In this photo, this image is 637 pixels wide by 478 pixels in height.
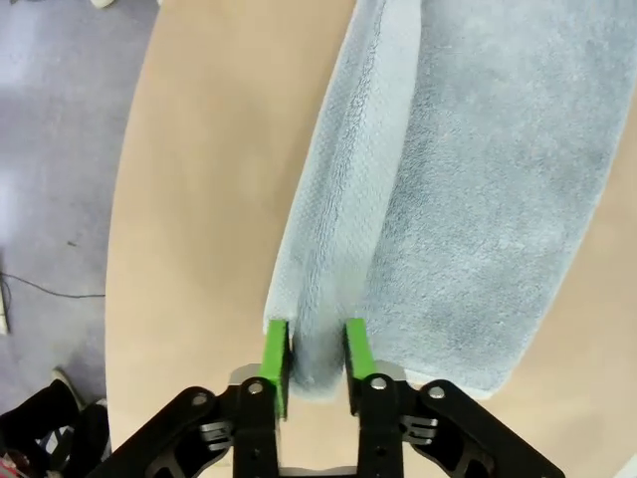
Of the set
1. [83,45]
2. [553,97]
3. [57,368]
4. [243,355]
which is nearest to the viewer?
[553,97]

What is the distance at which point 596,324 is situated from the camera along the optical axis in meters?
0.201

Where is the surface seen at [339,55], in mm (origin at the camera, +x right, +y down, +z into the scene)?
(10, -90, 155)

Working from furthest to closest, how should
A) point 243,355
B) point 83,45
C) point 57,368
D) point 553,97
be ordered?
point 57,368
point 83,45
point 243,355
point 553,97

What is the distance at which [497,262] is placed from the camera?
0.188 metres

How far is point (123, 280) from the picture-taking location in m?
0.200

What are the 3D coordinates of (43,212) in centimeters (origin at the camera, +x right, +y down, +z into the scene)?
(-108.3, -12.9, 112.9)

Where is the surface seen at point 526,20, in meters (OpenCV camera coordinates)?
(0.111, -0.120, 0.143)

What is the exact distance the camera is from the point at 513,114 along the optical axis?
161 mm

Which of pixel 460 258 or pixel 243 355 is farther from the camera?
pixel 243 355

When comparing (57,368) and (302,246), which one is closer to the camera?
(302,246)

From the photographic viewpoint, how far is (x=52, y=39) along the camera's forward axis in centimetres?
90.2

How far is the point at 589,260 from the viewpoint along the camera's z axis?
18.6 cm

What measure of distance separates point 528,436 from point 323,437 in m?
0.175

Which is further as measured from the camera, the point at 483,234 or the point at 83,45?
the point at 83,45

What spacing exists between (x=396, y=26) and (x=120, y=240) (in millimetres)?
185

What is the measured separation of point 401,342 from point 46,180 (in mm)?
1429

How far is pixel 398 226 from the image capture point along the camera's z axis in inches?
7.19

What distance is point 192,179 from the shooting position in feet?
0.586

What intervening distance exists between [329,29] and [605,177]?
0.182 meters

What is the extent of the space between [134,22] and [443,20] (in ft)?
3.841

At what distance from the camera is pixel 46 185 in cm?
109.1

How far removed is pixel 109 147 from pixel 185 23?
111.5 cm
